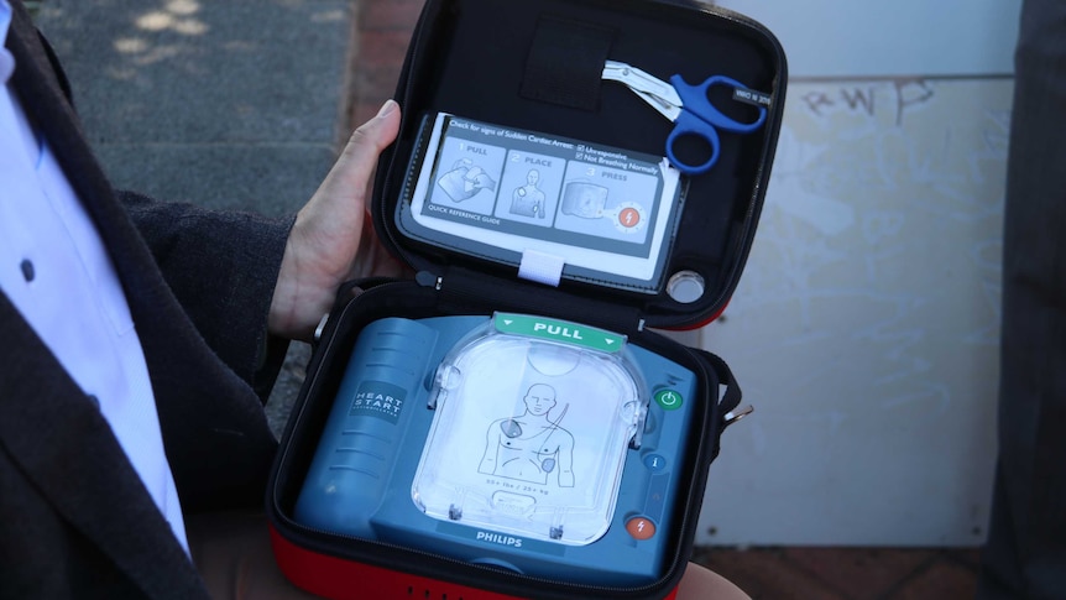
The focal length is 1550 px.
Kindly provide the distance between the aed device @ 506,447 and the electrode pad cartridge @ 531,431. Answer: 0.7 inches
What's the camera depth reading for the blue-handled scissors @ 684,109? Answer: 40.4 inches
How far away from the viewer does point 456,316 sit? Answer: 39.0 inches
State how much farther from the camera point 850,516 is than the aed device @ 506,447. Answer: 15.4 inches
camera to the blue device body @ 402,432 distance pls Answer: 36.3 inches
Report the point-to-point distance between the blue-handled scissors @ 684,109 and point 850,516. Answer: 17.7 inches
